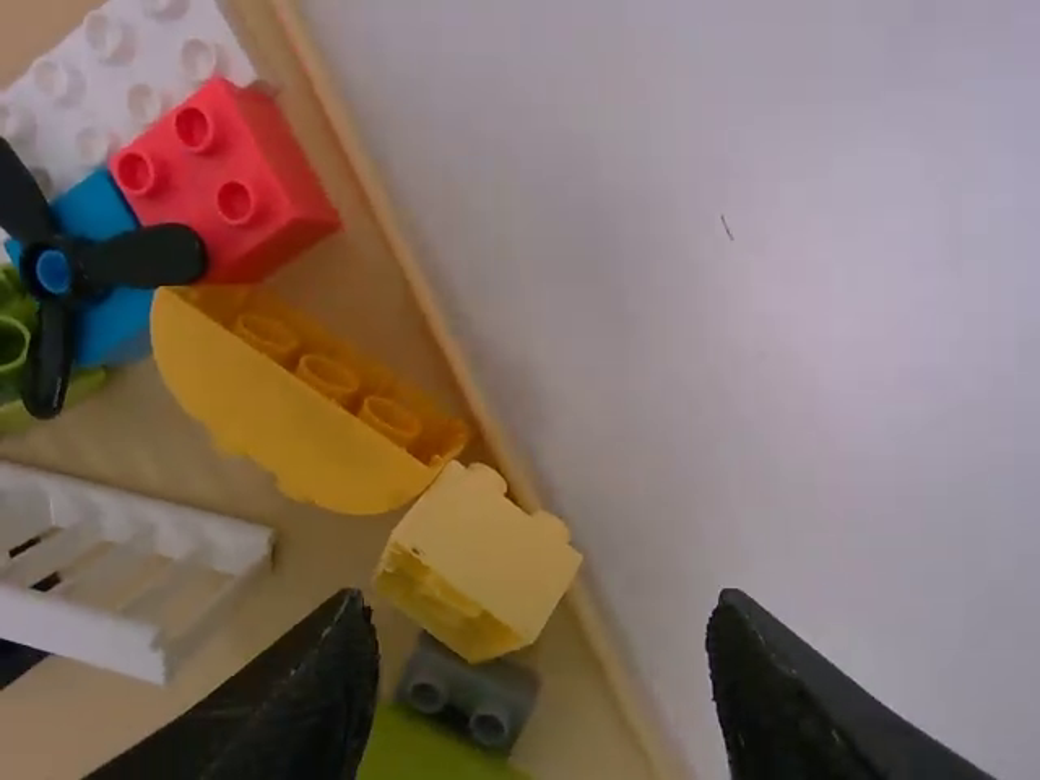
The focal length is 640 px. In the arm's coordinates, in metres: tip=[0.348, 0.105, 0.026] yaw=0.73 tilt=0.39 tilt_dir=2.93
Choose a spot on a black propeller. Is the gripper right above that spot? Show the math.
Black propeller: at (122, 262)
Going straight down, the gripper lands at: (572, 554)
Gap right in the image ≈ -0.090 m
Gap up in the image ≈ 0.057 m
Image right, in the arm's axes = (cos(yaw), sin(yaw)) = (cos(0.73), sin(0.73)) = (0.745, 0.667)
Image up, in the arm's axes = (-sin(yaw), cos(yaw)) = (-0.667, 0.745)
Move = gap right · image right + gap up · image up = -0.090 · (0.745, 0.667) + 0.057 · (-0.667, 0.745) = (-0.105, -0.018) m
Target = tip + move = (0.348, 0.105) + (-0.105, -0.018) = (0.243, 0.087) m
Distance to move = √((-0.105)² + (-0.018)²) = 0.107 m
Lined up (within 0.02 m)? 0.107 ≥ 0.02, so no
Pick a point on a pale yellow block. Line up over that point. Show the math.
Pale yellow block: at (485, 561)
Going straight down, the gripper lands at: (572, 554)
Gap right in the image ≈ -0.014 m
Gap up in the image ≈ 0.001 m
Image right, in the arm's axes = (cos(yaw), sin(yaw)) = (cos(0.73), sin(0.73)) = (0.745, 0.667)
Image up, in the arm's axes = (-sin(yaw), cos(yaw)) = (-0.667, 0.745)
Move = gap right · image right + gap up · image up = -0.014 · (0.745, 0.667) + 0.001 · (-0.667, 0.745) = (-0.011, -0.009) m
Target = tip + move = (0.348, 0.105) + (-0.011, -0.009) = (0.337, 0.096) m
Distance to move = √((-0.011)² + (-0.009)²) = 0.014 m
Lined up already (within 0.02 m)? 0.014 < 0.02, so yes
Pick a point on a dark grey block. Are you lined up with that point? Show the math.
Dark grey block: at (467, 691)
Going straight down, the gripper lands at: (572, 554)
Gap right in the image ≈ -0.025 m
Gap up in the image ≈ -0.038 m
Image right, in the arm's axes = (cos(yaw), sin(yaw)) = (cos(0.73), sin(0.73)) = (0.745, 0.667)
Image up, in the arm's axes = (-sin(yaw), cos(yaw)) = (-0.667, 0.745)
Move = gap right · image right + gap up · image up = -0.025 · (0.745, 0.667) + (-0.038) · (-0.667, 0.745) = (0.007, -0.045) m
Target = tip + move = (0.348, 0.105) + (0.007, -0.045) = (0.355, 0.060) m
Distance to move = √(0.007² + (-0.045)²) = 0.046 m
Lined up (within 0.02 m)? 0.046 ≥ 0.02, so no
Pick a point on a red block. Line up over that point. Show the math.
Red block: at (229, 181)
Going straight down, the gripper lands at: (572, 554)
Gap right in the image ≈ -0.067 m
Gap up in the image ≈ 0.072 m
Image right, in the arm's axes = (cos(yaw), sin(yaw)) = (cos(0.73), sin(0.73)) = (0.745, 0.667)
Image up, in the arm's axes = (-sin(yaw), cos(yaw)) = (-0.667, 0.745)
Move = gap right · image right + gap up · image up = -0.067 · (0.745, 0.667) + 0.072 · (-0.667, 0.745) = (-0.098, 0.009) m
Target = tip + move = (0.348, 0.105) + (-0.098, 0.009) = (0.250, 0.114) m
Distance to move = √((-0.098)² + 0.009²) = 0.098 m
Lined up already (within 0.02 m)? 0.098 ≥ 0.02, so no
